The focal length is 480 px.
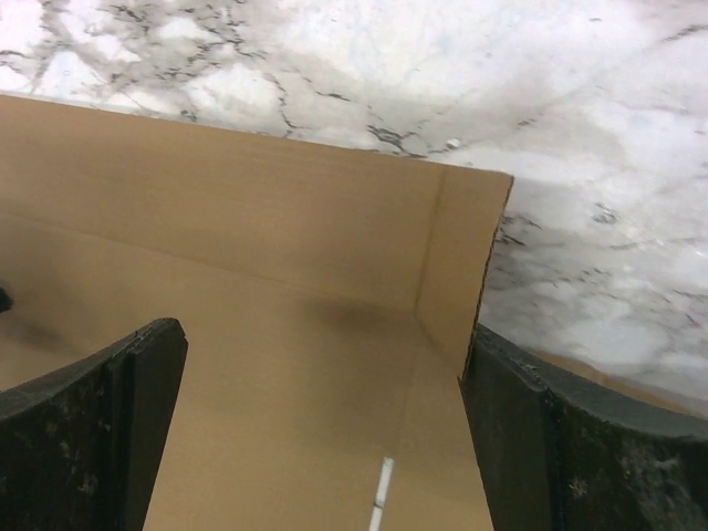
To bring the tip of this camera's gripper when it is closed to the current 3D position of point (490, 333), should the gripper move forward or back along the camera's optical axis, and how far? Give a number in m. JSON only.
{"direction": "back", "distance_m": 0.023}

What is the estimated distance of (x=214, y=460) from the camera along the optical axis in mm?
223

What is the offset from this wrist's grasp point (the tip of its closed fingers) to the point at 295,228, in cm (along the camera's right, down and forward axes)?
(-1.3, -3.5, 4.9)

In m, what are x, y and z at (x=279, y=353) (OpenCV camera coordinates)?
(-0.033, 0.038, 0.207)

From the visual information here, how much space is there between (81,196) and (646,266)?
242mm

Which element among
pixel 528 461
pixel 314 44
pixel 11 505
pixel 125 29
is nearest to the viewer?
pixel 11 505

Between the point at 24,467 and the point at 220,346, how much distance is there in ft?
0.473

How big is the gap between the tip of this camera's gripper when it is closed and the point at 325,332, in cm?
5.1

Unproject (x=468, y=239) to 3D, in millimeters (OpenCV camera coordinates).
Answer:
(39, -9, 168)

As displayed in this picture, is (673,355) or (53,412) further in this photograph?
(673,355)

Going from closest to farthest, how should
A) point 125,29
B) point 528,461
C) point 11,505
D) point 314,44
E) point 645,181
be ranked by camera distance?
point 11,505
point 528,461
point 645,181
point 314,44
point 125,29

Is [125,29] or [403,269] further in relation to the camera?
[125,29]

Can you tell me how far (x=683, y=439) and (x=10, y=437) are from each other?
3.50 inches

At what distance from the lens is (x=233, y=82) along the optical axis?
0.198 metres

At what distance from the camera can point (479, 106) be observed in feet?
0.569

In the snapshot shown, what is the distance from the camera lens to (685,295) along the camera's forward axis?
0.534 ft

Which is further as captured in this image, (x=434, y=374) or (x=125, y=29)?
(x=125, y=29)

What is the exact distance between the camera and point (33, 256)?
9.46 inches

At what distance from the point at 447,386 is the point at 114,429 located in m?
0.124

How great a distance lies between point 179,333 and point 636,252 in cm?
15.2

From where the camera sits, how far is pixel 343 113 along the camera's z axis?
0.187 m

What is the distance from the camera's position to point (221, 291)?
211 mm

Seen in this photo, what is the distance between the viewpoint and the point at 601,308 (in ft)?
0.558

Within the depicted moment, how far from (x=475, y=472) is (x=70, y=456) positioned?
15.2 cm

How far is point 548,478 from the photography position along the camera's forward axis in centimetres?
8.4

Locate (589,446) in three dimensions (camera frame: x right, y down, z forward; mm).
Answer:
(34, 26, 71)

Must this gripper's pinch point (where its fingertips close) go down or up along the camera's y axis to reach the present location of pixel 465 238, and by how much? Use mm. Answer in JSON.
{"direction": "up", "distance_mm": 29}
